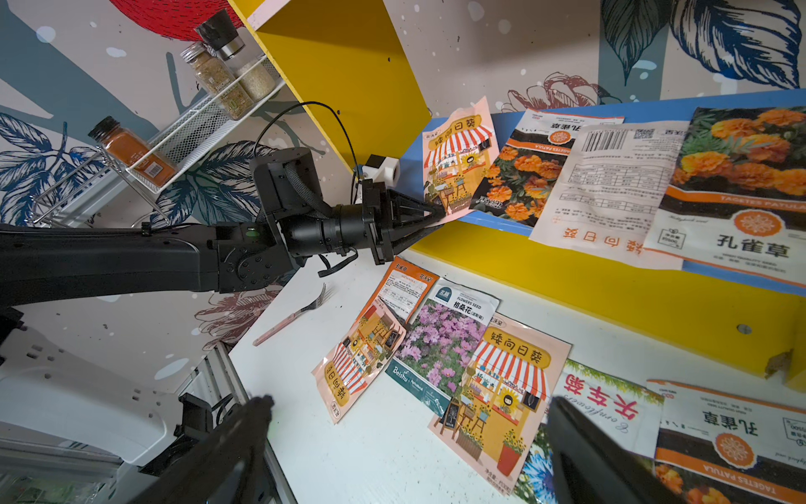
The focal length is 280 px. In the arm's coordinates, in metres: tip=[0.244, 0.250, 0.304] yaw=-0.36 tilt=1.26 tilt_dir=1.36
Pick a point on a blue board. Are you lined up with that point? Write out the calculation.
Blue board: pixel (667, 109)
Spot straight below the gripper: (527, 498)
Offset right in the image ~ 0.247 m
Offset up in the image ~ 0.282 m
Image right, in the arm's axes = (cos(yaw), sin(yaw)) = (cos(-0.36), sin(-0.36)) = (0.936, -0.352)
Image up, in the arm's axes = (-sin(yaw), cos(yaw)) = (0.352, 0.936)
Move = offset right * image right + offset up * image up = 0.247 * (0.936, -0.352) + 0.282 * (0.352, 0.936) = (0.330, 0.177) m
Goal = tip + move = (0.244, 0.250) + (0.330, 0.177) = (0.574, 0.427) m
Length of the move = sqrt(0.330**2 + 0.177**2) = 0.374 m
Lined up (within 0.02 m)? 0.374 >= 0.02, so no
